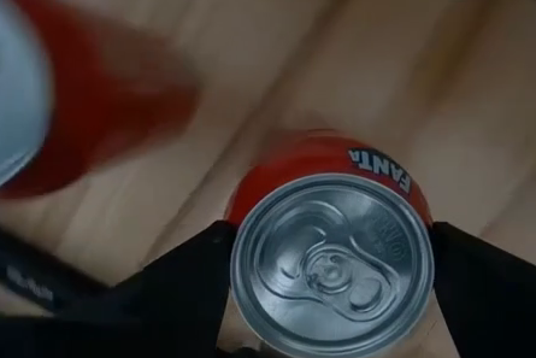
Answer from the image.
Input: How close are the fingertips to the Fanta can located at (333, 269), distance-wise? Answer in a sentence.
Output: The separation between the fingertips and the Fanta can located at (333, 269) measures 1 cm.
